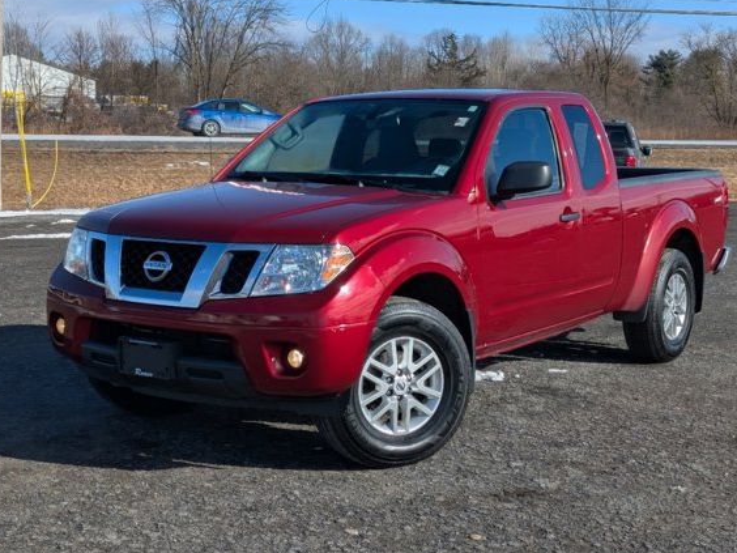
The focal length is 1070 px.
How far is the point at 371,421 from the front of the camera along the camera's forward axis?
4.71 meters

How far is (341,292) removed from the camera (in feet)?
14.6

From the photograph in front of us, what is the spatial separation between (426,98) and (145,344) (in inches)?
91.5

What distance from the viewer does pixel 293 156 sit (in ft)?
19.7

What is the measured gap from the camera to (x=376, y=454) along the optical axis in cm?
467

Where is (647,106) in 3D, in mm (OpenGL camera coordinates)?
(12938, 7878, -49447)

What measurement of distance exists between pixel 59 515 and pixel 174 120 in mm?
34462

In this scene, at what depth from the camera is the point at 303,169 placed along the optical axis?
5.82 meters

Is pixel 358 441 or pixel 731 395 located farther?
pixel 731 395

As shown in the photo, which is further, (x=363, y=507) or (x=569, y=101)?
(x=569, y=101)

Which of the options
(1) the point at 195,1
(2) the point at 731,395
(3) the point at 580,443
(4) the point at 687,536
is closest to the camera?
(4) the point at 687,536

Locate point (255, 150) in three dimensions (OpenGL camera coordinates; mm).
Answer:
(-660, 733, -6256)

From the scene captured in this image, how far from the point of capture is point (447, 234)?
16.6 feet

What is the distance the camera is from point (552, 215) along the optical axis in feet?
19.1

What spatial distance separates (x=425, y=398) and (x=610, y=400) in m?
1.63

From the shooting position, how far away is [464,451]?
5048 millimetres

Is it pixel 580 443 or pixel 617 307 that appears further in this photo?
pixel 617 307

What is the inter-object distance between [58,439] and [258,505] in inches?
50.3

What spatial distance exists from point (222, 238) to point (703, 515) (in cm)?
226

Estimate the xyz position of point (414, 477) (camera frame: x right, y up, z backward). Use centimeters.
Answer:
(20, -88, -466)

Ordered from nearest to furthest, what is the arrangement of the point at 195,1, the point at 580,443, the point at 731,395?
the point at 580,443 < the point at 731,395 < the point at 195,1

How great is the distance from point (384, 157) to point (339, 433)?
5.63 ft

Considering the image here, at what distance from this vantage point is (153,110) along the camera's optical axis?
3748 centimetres
